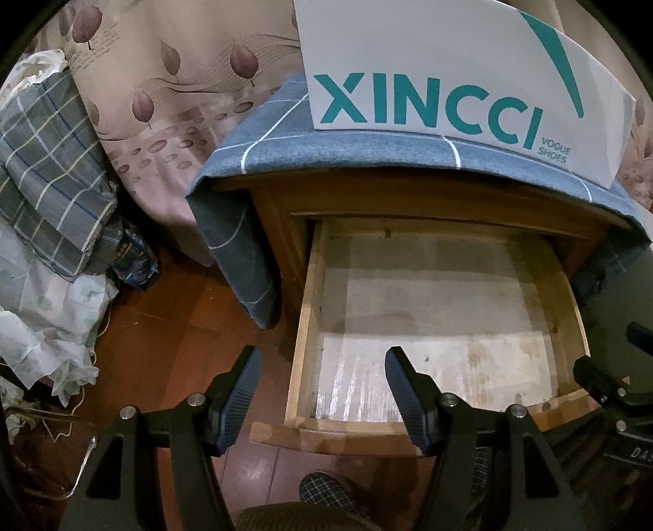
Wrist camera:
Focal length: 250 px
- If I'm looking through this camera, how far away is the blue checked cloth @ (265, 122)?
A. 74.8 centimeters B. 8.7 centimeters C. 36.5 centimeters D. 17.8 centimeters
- D.
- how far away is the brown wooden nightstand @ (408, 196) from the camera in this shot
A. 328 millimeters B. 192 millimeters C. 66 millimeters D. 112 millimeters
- B.
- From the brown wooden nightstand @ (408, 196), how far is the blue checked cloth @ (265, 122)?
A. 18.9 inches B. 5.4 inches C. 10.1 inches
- B.
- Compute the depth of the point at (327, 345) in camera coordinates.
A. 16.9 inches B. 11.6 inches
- B.
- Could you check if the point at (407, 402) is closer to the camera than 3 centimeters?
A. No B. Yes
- A.
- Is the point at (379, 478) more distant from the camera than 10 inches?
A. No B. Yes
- B.
